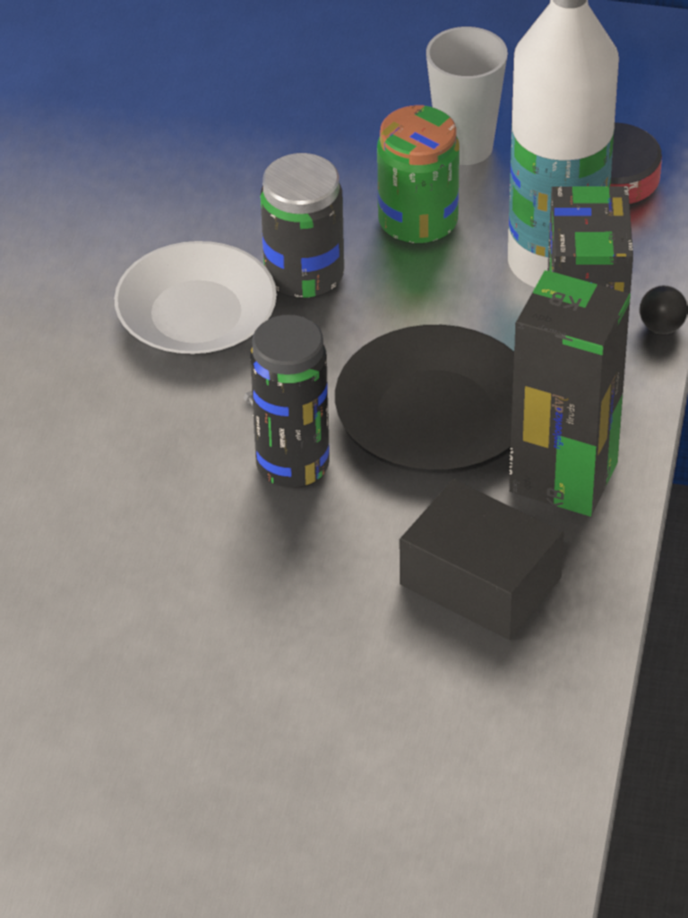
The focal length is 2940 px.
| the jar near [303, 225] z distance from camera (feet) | 8.4 |
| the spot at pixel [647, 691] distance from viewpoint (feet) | 10.6 |
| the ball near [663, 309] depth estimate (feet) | 8.4 |
